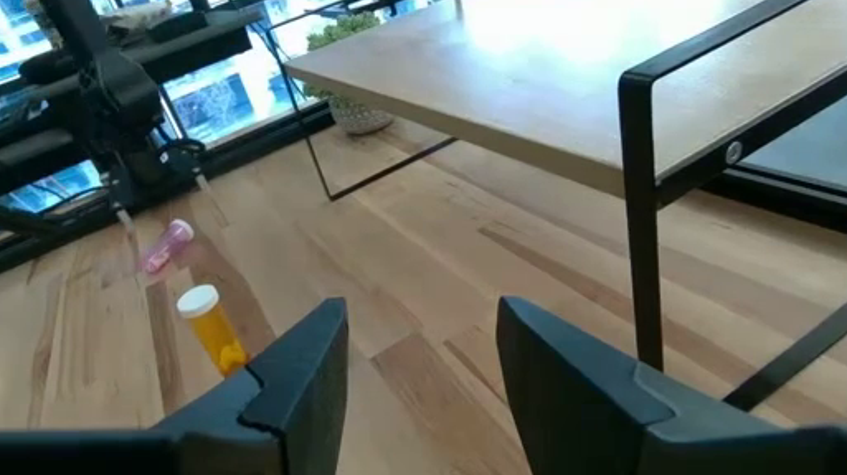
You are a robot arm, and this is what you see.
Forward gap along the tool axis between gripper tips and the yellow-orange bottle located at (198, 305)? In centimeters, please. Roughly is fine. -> 21
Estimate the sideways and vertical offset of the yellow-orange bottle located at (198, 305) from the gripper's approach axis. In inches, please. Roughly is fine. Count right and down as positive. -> [-5, 4]
